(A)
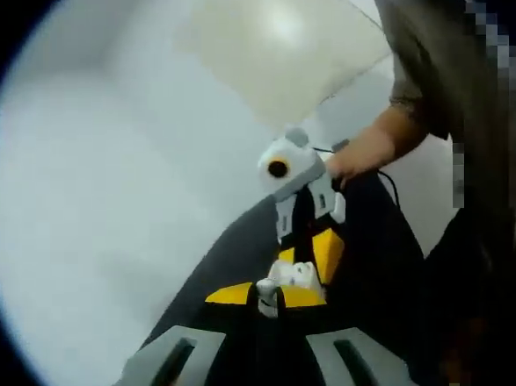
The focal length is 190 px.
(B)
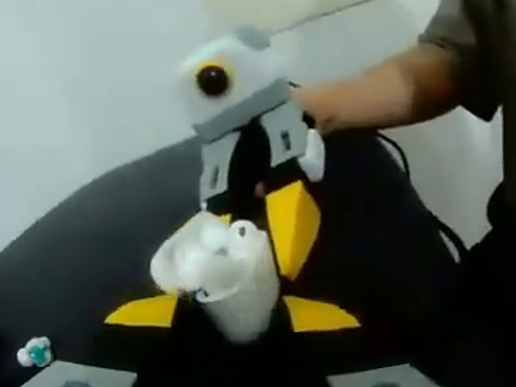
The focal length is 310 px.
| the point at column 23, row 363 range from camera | 132 mm. |
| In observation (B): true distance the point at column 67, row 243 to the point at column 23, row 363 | 241 mm. |
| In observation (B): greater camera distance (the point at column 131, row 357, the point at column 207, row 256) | The point at column 207, row 256. |
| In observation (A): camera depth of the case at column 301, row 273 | 141 mm. |
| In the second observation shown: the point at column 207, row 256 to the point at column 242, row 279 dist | 15 mm. |
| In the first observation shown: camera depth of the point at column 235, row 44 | 546 mm. |
